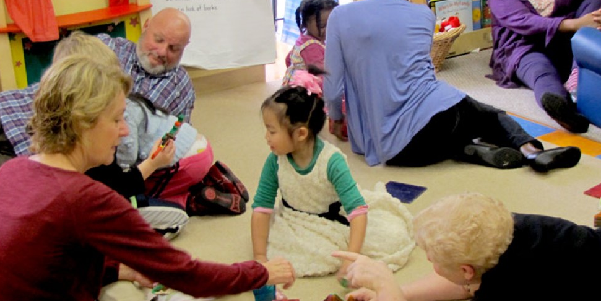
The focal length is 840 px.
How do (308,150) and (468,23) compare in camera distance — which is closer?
(308,150)

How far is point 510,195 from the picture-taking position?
319cm

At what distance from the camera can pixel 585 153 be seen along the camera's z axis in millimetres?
3603

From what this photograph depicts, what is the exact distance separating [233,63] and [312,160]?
78.8 inches

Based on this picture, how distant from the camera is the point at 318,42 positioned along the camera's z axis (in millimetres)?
3961

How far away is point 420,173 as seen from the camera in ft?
11.3

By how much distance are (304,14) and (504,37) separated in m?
1.23

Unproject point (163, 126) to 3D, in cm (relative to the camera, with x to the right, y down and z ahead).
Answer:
(-49, -9, 303)

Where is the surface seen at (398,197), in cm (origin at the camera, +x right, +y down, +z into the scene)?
(37, 18, 319)

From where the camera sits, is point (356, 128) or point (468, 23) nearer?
point (356, 128)

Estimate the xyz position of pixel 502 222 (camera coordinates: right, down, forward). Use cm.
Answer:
(45, 16, 187)

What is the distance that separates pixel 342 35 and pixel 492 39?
73.5 inches

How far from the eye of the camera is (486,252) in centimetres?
185

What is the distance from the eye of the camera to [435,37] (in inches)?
180

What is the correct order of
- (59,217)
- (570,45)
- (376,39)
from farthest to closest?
(570,45) > (376,39) > (59,217)

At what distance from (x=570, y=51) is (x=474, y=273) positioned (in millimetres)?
2876

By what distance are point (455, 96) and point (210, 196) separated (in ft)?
3.65

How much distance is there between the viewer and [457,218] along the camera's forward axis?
1.87 metres

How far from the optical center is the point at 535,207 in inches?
121

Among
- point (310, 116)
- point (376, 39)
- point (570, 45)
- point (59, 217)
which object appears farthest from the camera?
point (570, 45)

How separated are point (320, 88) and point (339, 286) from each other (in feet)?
4.82

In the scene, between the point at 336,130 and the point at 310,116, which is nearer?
the point at 310,116

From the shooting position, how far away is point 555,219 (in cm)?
201
